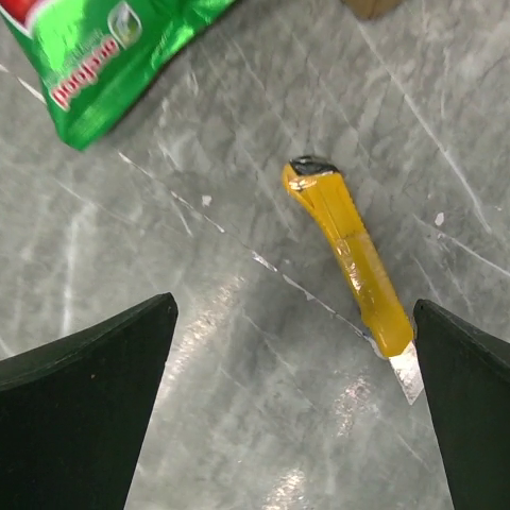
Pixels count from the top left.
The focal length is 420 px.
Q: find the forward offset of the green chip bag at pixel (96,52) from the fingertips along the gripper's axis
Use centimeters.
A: 12.8 centimeters
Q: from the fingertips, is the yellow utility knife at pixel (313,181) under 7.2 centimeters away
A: no
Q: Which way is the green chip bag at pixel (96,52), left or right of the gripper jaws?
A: left
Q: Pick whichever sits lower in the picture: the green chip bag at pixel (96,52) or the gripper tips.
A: the gripper tips
